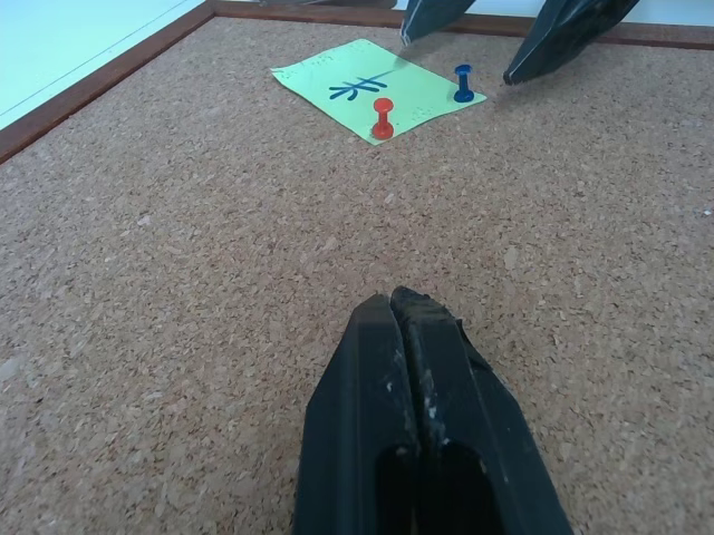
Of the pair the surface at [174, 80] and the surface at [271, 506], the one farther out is the surface at [174, 80].
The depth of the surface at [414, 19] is 18.4 cm.
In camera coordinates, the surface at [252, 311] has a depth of 11.0 cm.
